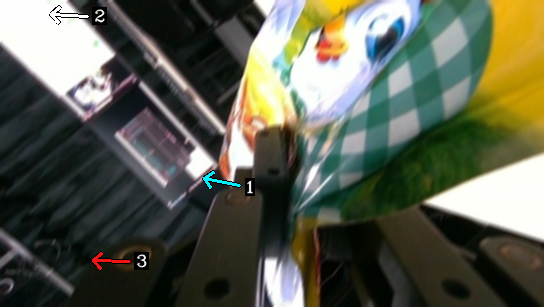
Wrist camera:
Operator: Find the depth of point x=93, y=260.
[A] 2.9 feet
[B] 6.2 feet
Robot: B
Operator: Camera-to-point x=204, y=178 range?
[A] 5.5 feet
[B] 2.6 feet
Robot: A
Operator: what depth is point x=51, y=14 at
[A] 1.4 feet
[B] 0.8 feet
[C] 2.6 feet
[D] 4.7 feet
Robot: D
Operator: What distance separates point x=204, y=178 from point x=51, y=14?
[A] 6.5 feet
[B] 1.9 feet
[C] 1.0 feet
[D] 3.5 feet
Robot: D
